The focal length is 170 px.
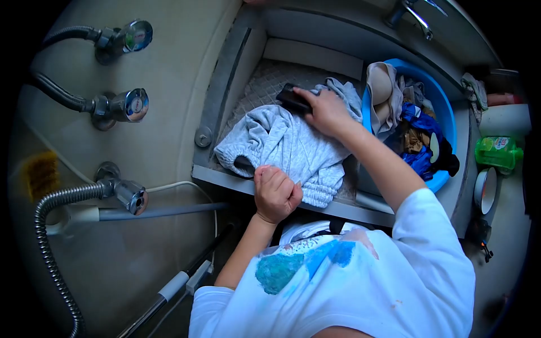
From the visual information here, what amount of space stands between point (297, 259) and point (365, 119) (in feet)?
1.096

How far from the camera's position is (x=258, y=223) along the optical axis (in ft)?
1.119

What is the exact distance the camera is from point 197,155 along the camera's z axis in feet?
1.221

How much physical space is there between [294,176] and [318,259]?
0.163m

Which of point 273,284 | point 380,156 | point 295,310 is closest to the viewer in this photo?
point 295,310

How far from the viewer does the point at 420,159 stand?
0.347 m

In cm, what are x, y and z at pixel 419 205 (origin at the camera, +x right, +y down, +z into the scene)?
(22.1, 4.6, 18.9)

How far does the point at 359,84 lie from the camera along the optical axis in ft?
1.510

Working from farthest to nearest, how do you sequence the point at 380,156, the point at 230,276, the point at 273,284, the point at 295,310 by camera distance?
the point at 230,276 > the point at 380,156 > the point at 273,284 > the point at 295,310

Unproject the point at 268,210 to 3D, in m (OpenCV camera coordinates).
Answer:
(-0.009, 0.066, 0.313)

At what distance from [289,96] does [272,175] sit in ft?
0.648

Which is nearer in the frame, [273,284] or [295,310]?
[295,310]

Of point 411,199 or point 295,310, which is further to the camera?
point 411,199

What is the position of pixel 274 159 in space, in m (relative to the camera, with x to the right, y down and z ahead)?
(0.003, -0.029, 0.332)

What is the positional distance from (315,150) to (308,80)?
0.248 m

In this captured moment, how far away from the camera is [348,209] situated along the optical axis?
13.42 inches

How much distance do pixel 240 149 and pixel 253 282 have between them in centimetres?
23.6

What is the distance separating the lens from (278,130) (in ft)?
1.132

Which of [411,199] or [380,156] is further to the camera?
[380,156]

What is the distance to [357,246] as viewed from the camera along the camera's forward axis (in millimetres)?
207

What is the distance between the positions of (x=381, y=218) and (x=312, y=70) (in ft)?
1.520

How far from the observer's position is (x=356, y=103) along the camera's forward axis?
372 millimetres

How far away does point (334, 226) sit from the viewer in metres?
0.331
